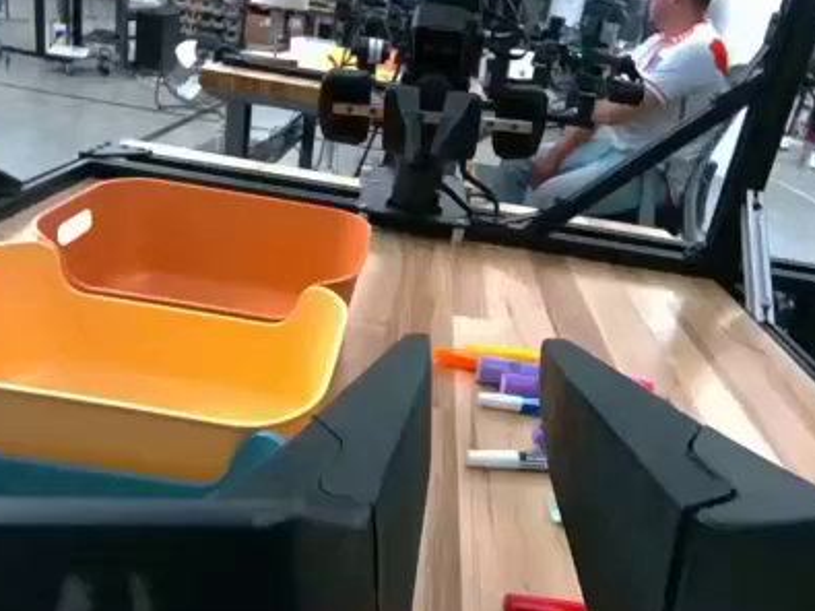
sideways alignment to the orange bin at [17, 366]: 10 in left.
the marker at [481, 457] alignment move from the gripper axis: 1 in right and 8 in down.
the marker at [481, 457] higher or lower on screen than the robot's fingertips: Lower.
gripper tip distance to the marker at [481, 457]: 13 in.
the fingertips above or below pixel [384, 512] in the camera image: Above.
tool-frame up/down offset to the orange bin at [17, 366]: 6 in down.
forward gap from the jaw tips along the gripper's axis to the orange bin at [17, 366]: 10 in.
